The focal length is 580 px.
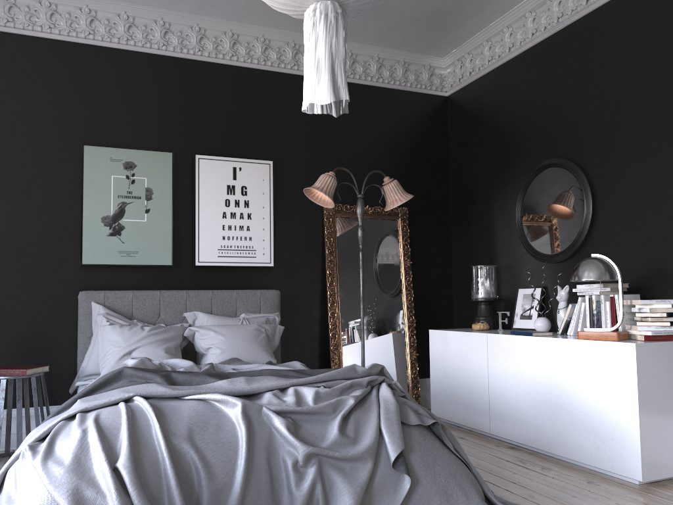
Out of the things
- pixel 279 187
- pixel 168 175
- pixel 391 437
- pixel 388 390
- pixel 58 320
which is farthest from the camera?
pixel 279 187

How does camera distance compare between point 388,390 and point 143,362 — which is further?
point 143,362

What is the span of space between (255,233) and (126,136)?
4.82 ft

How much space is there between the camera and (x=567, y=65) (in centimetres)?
503

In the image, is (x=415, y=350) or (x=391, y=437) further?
(x=415, y=350)

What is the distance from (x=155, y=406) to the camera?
2.92m

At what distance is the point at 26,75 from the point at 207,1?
1.70 m

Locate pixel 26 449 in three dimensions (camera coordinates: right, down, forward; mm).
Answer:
(-1424, 851, 2678)

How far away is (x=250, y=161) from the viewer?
5.71 metres

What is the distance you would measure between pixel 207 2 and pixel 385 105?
2.13m

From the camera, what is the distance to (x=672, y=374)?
372cm

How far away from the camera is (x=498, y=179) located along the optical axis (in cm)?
587

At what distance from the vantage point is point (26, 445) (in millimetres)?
2697

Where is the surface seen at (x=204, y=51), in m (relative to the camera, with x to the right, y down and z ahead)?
(-1.27, -2.05, 5.63)

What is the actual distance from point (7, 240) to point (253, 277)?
2.13m

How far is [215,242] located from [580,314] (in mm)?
3244

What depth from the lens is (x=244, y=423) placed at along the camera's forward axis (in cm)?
284

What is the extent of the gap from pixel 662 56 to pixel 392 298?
3.22 m

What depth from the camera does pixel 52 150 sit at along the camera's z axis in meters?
5.08

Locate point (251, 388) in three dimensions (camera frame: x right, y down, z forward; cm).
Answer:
(-46, 68, 317)

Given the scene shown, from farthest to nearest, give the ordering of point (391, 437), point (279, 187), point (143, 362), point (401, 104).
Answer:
point (401, 104) > point (279, 187) > point (143, 362) > point (391, 437)

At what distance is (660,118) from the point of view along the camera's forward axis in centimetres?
420

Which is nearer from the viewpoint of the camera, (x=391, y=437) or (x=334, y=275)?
(x=391, y=437)
